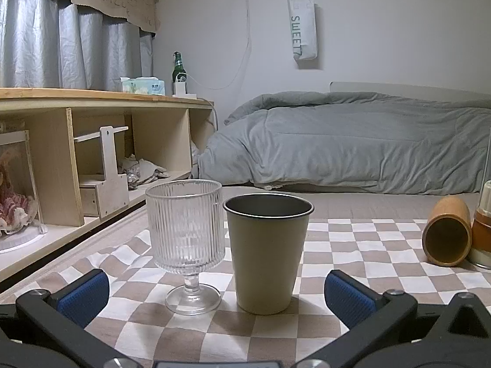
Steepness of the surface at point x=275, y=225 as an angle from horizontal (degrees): 82
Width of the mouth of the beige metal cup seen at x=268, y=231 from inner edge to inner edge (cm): 7.2
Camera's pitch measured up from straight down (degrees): 78
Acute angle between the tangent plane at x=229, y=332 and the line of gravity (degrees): 90
